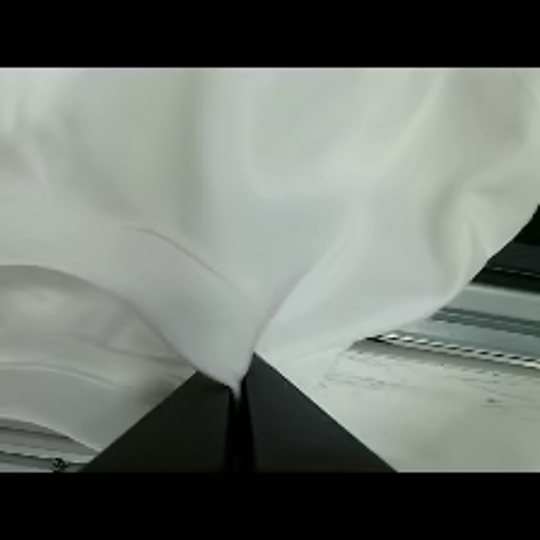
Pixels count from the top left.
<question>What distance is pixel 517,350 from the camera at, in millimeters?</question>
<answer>305 millimeters, roughly.</answer>
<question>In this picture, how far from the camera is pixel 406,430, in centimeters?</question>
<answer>Roughly 31.9 centimeters from the viewpoint.</answer>
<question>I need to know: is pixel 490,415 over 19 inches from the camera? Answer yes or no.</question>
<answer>No</answer>
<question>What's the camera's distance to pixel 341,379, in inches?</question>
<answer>12.3 inches, roughly.</answer>
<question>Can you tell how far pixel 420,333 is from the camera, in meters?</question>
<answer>Around 0.305 meters.</answer>
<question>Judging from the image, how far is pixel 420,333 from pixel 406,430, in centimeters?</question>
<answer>I get 5.8 centimeters.</answer>
